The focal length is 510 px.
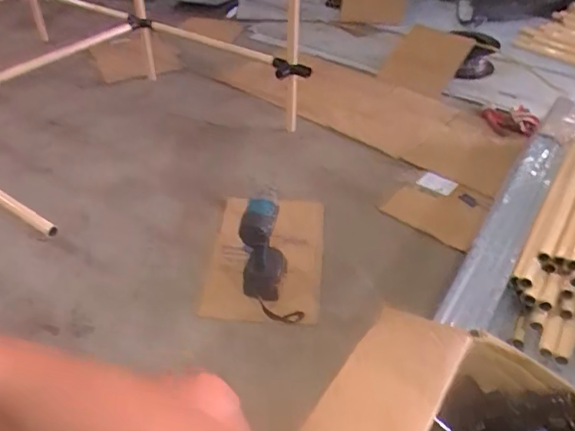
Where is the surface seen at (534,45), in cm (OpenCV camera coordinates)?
(112.7, -77.5, 233.6)

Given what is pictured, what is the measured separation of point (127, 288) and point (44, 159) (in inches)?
22.17

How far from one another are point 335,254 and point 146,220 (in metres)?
0.503

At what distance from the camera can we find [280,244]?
123.2 cm

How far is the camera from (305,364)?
113.0 cm

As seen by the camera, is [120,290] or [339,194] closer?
[120,290]

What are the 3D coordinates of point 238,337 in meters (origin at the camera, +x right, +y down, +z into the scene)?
(-0.102, 0.253, 1.059)

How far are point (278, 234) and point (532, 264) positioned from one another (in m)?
0.562

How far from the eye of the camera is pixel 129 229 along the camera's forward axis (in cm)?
128.7

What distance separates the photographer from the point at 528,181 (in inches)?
49.01

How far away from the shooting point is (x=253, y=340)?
105.1 centimetres

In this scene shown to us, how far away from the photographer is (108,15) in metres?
1.843

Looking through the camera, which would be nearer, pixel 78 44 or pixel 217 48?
pixel 217 48

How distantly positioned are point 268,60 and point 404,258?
2.471 feet

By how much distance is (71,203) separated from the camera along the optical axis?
54.34 inches

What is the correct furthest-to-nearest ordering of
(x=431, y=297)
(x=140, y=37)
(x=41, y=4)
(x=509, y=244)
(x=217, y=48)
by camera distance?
(x=41, y=4) → (x=140, y=37) → (x=217, y=48) → (x=431, y=297) → (x=509, y=244)

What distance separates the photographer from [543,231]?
105.2 centimetres

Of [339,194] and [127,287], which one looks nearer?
[127,287]

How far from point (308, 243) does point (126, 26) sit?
109.6 cm

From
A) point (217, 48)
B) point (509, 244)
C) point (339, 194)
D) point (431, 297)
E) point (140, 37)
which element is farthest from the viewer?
point (140, 37)

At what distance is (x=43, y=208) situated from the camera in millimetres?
1378

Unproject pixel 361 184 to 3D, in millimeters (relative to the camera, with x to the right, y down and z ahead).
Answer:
(206, -87, 1431)

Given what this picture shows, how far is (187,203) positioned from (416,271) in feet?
1.968
